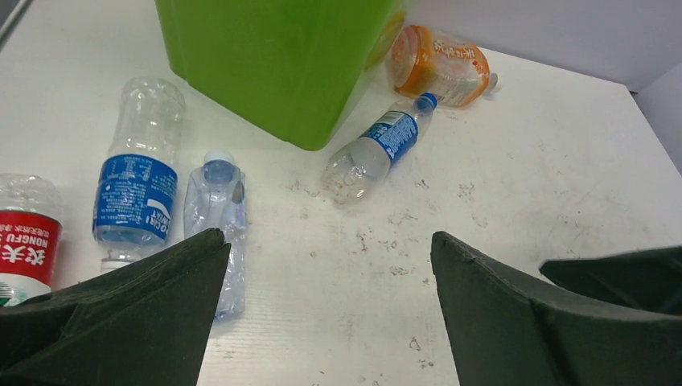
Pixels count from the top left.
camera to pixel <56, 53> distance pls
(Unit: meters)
Roughly 0.409 meters.

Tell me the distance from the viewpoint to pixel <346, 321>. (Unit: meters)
Roughly 0.356 meters from the viewpoint.

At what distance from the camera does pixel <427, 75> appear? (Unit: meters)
It's roughly 0.504 meters from the lens.

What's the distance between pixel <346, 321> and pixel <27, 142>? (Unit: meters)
Roughly 0.373 meters in a straight line.

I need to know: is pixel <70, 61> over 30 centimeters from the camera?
Yes

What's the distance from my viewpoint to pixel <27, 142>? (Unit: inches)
About 13.8 inches from the camera.

